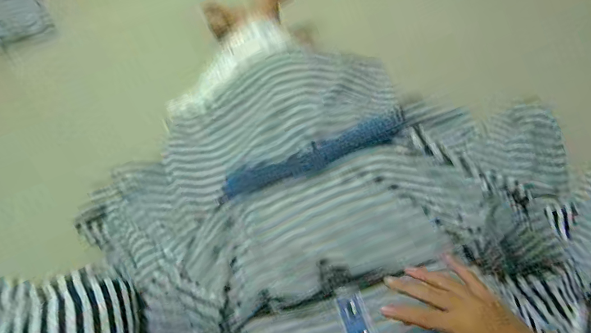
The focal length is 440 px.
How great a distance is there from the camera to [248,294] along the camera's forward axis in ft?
1.50

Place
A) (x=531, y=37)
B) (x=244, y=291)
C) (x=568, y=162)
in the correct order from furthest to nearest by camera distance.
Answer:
(x=531, y=37), (x=568, y=162), (x=244, y=291)

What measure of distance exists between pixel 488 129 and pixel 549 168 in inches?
4.17

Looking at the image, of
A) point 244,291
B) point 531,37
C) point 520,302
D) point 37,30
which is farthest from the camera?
point 531,37

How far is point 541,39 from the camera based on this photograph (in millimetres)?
997

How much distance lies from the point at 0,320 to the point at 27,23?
664 millimetres

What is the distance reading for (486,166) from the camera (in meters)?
0.62

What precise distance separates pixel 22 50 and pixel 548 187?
0.94 m

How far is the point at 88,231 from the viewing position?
652mm

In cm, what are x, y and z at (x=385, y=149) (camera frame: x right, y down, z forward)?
(10.4, -1.9, 49.1)

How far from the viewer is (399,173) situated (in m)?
0.48

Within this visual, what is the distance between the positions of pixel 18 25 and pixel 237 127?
540 millimetres

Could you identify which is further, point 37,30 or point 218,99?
point 37,30

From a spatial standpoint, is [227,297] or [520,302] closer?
[227,297]

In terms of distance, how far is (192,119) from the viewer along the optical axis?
674mm

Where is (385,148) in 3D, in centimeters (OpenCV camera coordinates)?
(10.4, -2.0, 49.1)

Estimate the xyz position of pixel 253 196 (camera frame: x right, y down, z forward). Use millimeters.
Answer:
(-47, 35, 517)

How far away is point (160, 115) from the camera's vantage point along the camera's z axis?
0.97 metres

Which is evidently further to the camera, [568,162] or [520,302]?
[568,162]

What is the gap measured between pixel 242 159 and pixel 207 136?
0.09m

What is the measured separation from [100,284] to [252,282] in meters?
0.15

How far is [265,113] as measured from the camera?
0.61m

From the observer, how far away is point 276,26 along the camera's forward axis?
0.68m
